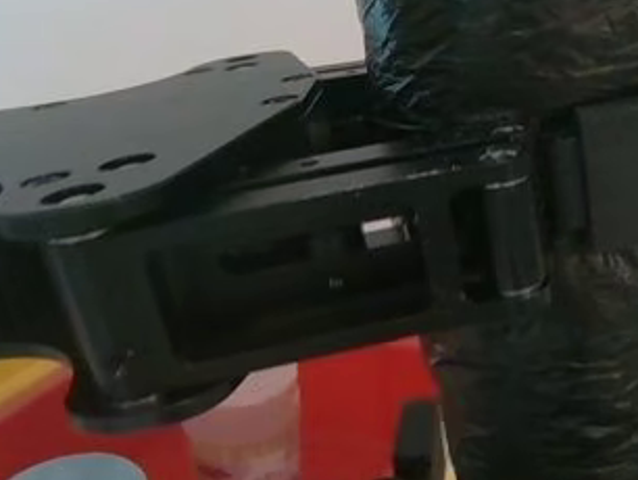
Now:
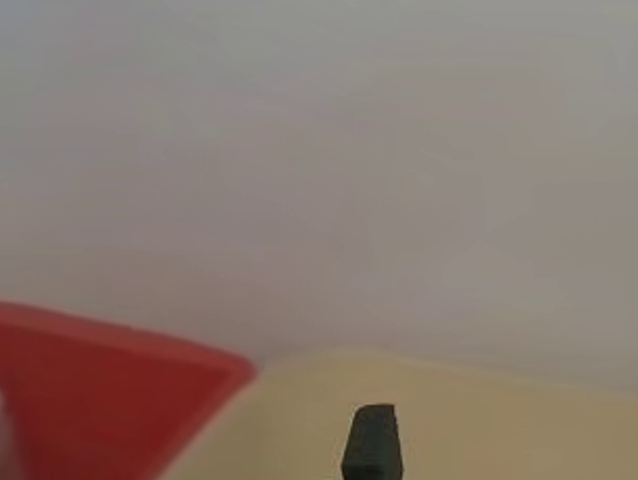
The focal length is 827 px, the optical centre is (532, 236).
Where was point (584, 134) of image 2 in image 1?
out of view
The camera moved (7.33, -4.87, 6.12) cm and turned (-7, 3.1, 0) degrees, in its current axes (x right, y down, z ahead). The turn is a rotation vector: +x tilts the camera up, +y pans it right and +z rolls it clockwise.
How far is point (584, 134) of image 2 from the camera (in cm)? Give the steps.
Match in image 1: out of view, so can't triangulate
Estimated depth ~ 37.2 cm
